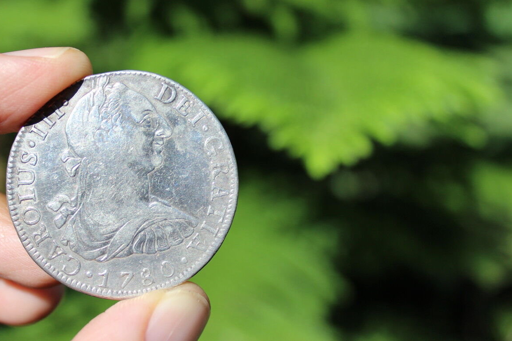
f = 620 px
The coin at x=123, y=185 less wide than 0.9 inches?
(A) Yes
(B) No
B
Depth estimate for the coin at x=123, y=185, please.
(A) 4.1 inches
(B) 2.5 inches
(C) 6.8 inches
A
